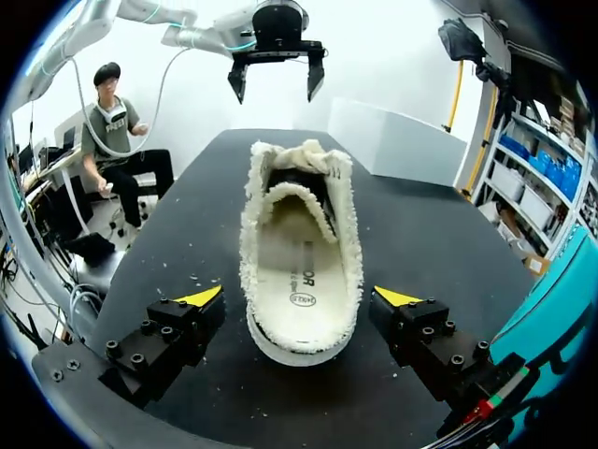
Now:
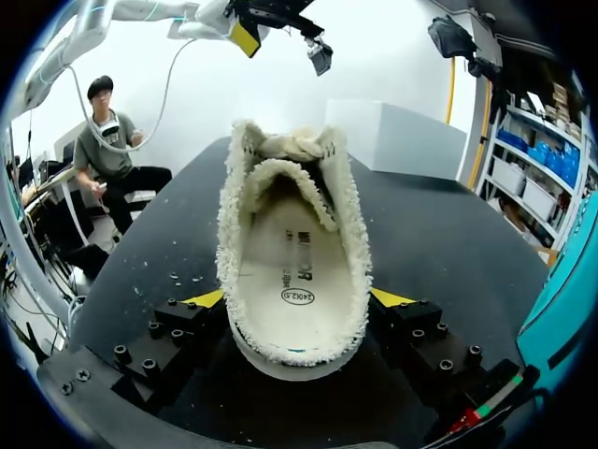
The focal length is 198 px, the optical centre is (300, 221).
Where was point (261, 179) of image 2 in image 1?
[275, 200]
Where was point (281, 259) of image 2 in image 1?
[289, 267]
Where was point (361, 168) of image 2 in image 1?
[361, 172]
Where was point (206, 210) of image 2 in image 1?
[217, 209]
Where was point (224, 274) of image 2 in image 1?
[247, 285]
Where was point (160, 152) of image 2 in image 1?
[160, 136]
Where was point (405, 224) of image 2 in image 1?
[398, 233]
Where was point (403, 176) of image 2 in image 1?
[401, 181]
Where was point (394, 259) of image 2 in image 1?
[384, 266]
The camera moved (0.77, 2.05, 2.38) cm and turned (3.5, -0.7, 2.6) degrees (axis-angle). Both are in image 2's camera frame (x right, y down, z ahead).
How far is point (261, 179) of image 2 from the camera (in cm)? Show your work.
In image 1: (275, 200)
Lens distortion: small
With the camera's turn undone = (275, 200) rotated by (-3.5, 0.7, -2.6) degrees = (277, 213)
Disparity in y = 213 - 179 = 34 px
Pixels from centre = 213 - 221 = -8 px
Depth = (focal length * move down - pixels from centre * move ahead) / disparity = (198 * 2.05 - (-8) * 2.38) / 34 = (405.9 - (-19.04)) / 34 = 424.94 / 34 = 12.5 cm
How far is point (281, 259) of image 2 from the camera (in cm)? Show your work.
In image 1: (289, 267)
Lens distortion: small
With the camera's turn undone = (289, 267) rotated by (-3.5, 0.7, -2.6) degrees = (294, 280)
Disparity in y = 280 - 259 = 21 px
Pixels from centre = 280 - 221 = 59 px
Depth = (focal length * move down - pixels from centre * move ahead) / disparity = (198 * 2.05 - 59 * 2.38) / 21 = (405.9 - 140.42) / 21 = 265.48 / 21 = 12.6 cm
